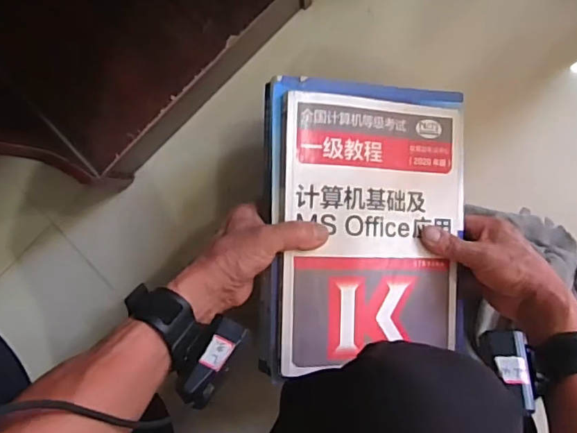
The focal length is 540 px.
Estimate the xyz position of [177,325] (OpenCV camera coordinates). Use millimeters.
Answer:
(-87, 85, 414)

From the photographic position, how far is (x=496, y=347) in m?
0.469

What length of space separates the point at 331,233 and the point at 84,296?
342 millimetres

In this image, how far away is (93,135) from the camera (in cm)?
53.5

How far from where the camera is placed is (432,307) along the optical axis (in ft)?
1.763

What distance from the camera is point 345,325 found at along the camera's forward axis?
19.38 inches

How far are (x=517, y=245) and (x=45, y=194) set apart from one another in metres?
0.535

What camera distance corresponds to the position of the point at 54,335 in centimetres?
65.3

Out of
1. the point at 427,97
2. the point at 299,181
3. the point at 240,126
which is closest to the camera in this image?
the point at 299,181

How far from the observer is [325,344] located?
0.484 m

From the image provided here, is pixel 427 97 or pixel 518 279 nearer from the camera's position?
pixel 518 279

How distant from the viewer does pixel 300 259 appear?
19.00 inches

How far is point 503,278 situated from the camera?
496 mm

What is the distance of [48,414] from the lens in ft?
1.050

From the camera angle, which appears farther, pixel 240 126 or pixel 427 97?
pixel 240 126

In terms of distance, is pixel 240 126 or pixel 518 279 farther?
pixel 240 126

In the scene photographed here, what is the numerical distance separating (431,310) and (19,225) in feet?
1.627

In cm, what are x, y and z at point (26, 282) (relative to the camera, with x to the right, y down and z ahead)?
(-32.7, 8.3, 65.4)

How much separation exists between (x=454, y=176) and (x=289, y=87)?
18.8 cm

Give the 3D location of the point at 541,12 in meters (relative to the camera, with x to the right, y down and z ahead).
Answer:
(0.328, -0.264, 0.713)

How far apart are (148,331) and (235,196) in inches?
10.35

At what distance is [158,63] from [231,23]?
0.082 meters

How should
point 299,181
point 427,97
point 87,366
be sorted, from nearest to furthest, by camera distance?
point 87,366
point 299,181
point 427,97
